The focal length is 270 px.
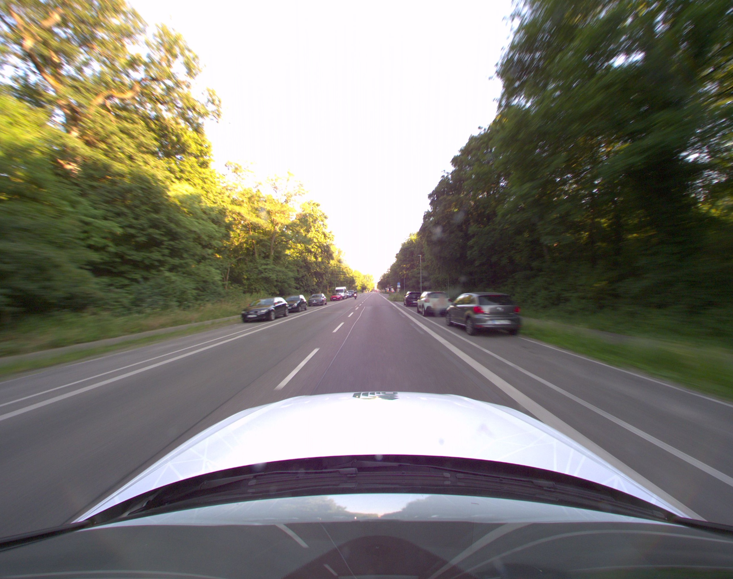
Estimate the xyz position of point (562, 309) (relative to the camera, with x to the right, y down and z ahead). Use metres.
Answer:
(9.85, 1.11, 14.14)

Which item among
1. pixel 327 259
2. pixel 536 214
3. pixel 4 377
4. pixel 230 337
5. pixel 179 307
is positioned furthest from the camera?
pixel 327 259

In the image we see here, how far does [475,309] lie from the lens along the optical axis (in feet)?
29.6

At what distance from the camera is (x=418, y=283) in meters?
66.6

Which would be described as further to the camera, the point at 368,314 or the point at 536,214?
the point at 368,314

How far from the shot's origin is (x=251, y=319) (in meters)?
15.4

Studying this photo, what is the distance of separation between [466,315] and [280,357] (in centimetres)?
632

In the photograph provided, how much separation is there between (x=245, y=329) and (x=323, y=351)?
7.37m

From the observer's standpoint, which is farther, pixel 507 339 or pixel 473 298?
pixel 473 298

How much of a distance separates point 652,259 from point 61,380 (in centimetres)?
1801

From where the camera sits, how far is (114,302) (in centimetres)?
1439

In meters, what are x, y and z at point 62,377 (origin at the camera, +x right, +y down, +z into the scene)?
(-6.59, 1.88, 5.85)

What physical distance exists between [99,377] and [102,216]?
51.7 ft

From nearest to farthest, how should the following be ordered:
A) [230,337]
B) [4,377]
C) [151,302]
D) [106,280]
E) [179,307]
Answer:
[4,377], [230,337], [106,280], [151,302], [179,307]

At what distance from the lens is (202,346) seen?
8.62m

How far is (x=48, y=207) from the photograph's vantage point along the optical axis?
488 inches

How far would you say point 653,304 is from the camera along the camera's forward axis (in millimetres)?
11470

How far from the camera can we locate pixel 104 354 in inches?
330

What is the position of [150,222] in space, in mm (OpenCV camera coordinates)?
(-14465, -4233, 17979)

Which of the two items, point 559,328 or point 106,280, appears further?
point 106,280

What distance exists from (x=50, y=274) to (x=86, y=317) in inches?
81.9

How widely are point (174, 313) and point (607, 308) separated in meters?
23.3

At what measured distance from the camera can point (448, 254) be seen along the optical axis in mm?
23258
